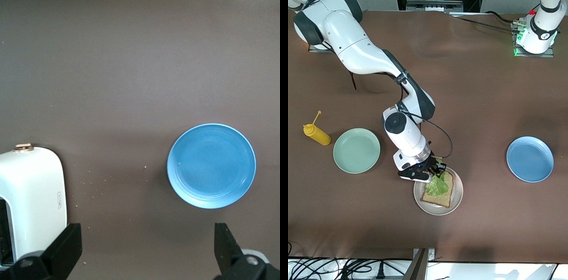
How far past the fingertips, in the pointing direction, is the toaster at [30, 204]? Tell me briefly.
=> Approximately 23.4 centimetres.
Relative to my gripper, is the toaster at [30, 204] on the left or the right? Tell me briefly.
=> Looks like left.
